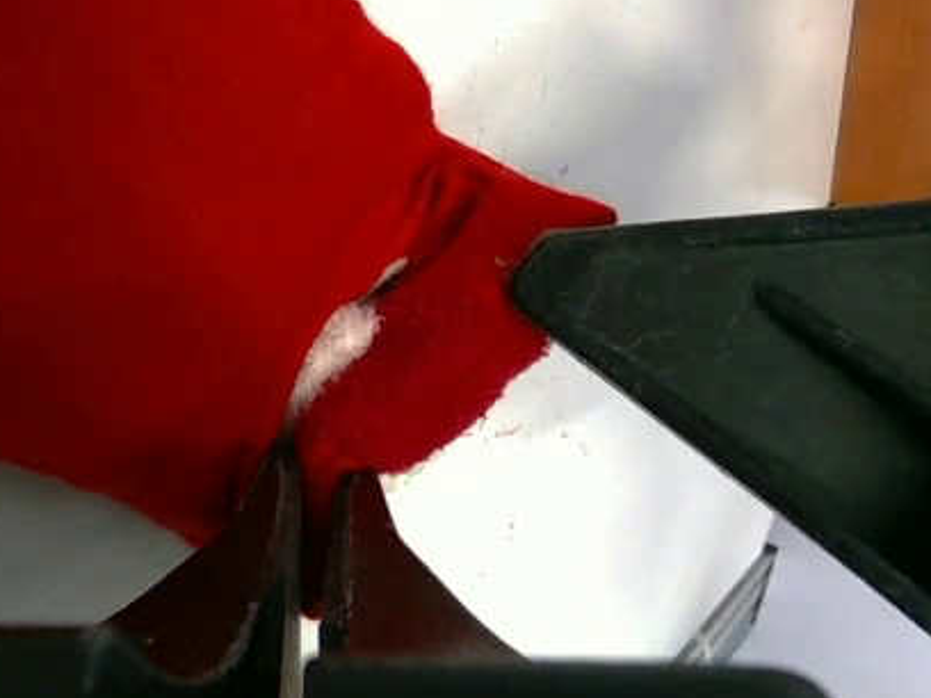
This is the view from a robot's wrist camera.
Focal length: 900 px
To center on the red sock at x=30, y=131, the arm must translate left.
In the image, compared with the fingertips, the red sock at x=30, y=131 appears higher.
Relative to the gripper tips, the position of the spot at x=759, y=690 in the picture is lower.
